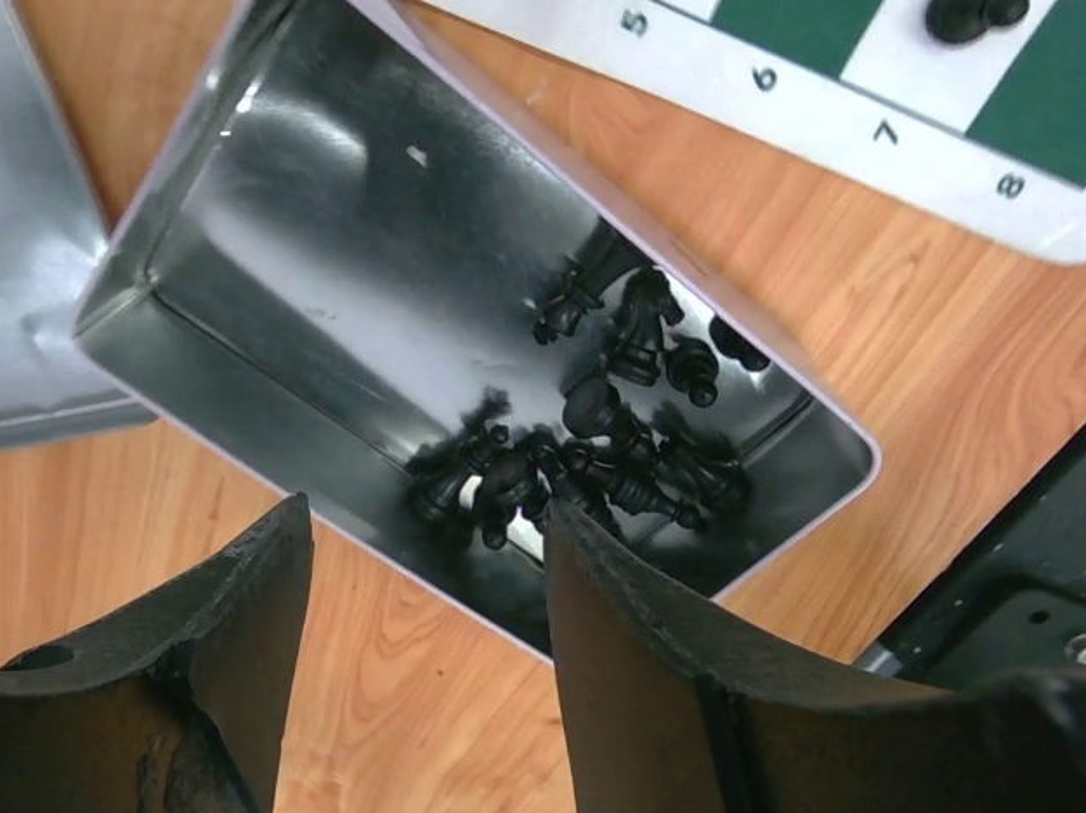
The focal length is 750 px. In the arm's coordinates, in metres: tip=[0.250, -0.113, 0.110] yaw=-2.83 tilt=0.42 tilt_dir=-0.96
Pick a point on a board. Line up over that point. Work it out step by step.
Board: pixel (996, 129)
Where the gripper would land: (470, 332)
Offset right in the image ~ 0.134 m
Offset up in the image ~ 0.065 m
Image right, in the arm's axes = (cos(yaw), sin(yaw)) = (cos(-2.83), sin(-2.83)) = (-0.952, -0.307)
Image up, in the arm's axes = (-sin(yaw), cos(yaw)) = (0.307, -0.952)
Move = offset right * image right + offset up * image up = 0.134 * (-0.952, -0.307) + 0.065 * (0.307, -0.952) = (-0.108, -0.103) m
Goal = tip + move = (0.250, -0.113) + (-0.108, -0.103) = (0.142, -0.216) m
Distance to move = sqrt((-0.108)**2 + (-0.103)**2) = 0.149 m
Lined up already (within 0.02 m)? 0.149 >= 0.02, so no
